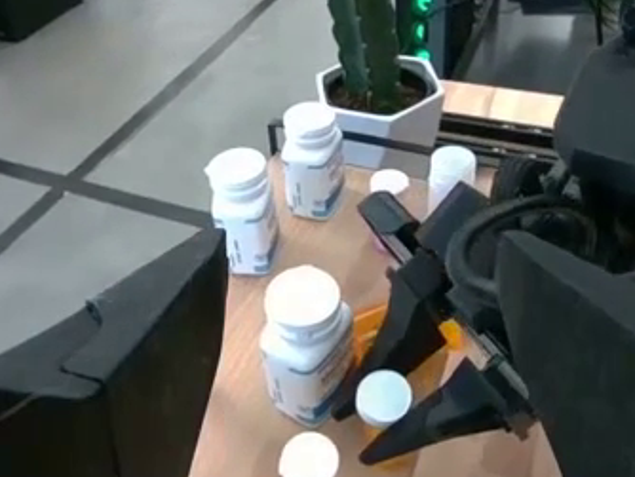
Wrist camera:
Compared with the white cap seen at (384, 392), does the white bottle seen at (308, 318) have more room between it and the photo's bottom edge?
Yes
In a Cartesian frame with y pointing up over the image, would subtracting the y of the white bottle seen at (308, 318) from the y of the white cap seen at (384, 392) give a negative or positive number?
Negative
